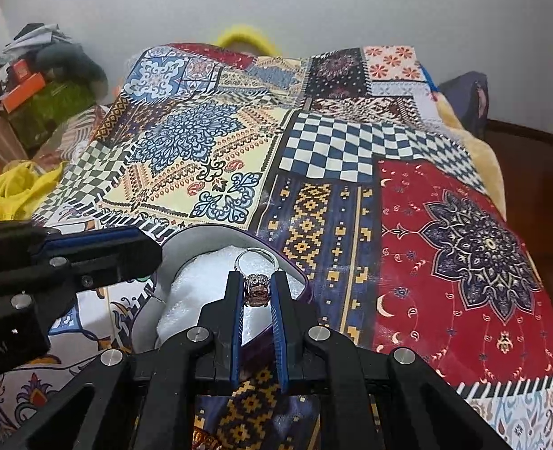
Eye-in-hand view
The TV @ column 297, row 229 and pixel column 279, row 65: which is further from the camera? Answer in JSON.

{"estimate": null}

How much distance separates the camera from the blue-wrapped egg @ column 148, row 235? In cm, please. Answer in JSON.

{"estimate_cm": null}

From where this photo was taken, how far away is the patchwork quilt @ column 462, row 238? In cm, please. Answer in JSON.

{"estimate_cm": 16.6}

what is distance of pixel column 415, row 171 to the camera
In cm, please. Answer in JSON.

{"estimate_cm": 23.2}

How far does pixel column 466, row 152 lie from the point of view of this shot? In cm, please. Answer in JSON.

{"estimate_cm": 30.9}

